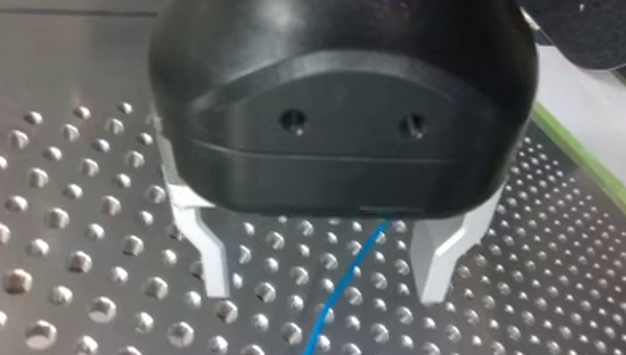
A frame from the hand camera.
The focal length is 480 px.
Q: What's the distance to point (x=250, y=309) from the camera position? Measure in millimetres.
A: 189
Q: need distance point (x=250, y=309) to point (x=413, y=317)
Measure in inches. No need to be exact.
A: 3
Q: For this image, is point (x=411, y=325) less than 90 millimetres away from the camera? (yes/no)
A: No.
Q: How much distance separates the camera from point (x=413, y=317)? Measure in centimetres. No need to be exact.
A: 22
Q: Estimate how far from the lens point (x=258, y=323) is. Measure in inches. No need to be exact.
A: 7
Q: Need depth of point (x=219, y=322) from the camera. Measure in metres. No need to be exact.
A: 0.18
